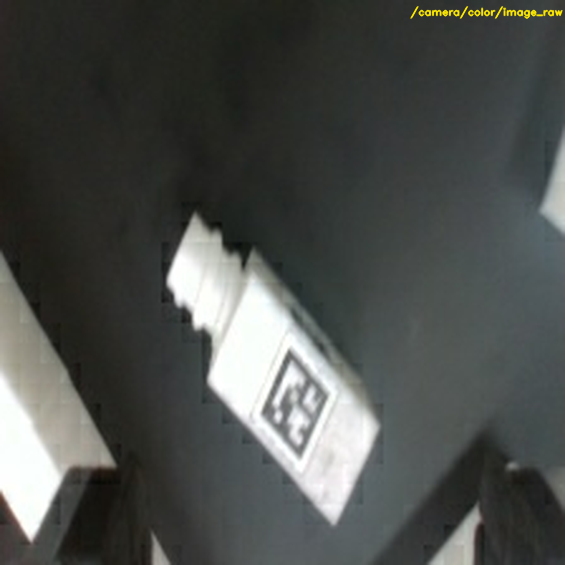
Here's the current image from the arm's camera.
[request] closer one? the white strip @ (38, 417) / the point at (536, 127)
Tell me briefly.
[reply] Looks like the white strip @ (38, 417).
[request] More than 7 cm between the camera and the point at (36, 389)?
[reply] Yes
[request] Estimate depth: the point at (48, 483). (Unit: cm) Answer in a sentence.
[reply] The camera is 15.2 cm from the point at (48, 483).
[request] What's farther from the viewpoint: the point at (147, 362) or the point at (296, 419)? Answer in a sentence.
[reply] It's the point at (147, 362).
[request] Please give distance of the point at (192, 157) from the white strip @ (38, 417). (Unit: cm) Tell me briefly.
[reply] Somewhere around 8.2 cm.
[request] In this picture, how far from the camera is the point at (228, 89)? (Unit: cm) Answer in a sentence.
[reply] The point at (228, 89) sits about 16.8 cm away.
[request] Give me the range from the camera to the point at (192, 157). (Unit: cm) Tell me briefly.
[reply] Estimated at 17.0 cm.
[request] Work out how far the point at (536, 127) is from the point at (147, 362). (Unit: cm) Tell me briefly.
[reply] Best guess: 18.5 cm.
